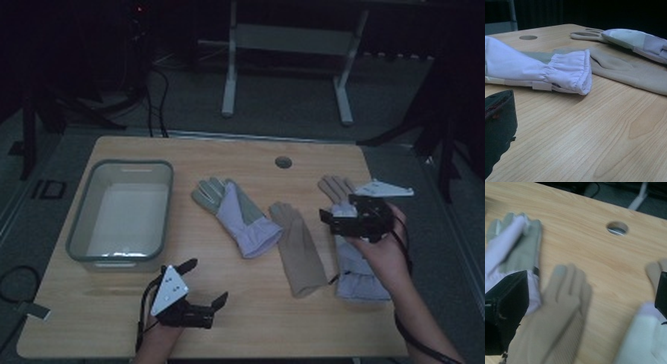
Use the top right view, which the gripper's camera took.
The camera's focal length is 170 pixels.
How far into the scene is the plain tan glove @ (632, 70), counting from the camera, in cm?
29.9 centimeters.
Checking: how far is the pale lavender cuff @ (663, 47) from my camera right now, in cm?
32.4 centimeters.
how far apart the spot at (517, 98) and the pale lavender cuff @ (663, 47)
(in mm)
290 millimeters.
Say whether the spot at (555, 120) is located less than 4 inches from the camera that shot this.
No.
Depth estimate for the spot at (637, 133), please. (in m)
0.176 meters.
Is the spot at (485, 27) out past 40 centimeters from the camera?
Yes.
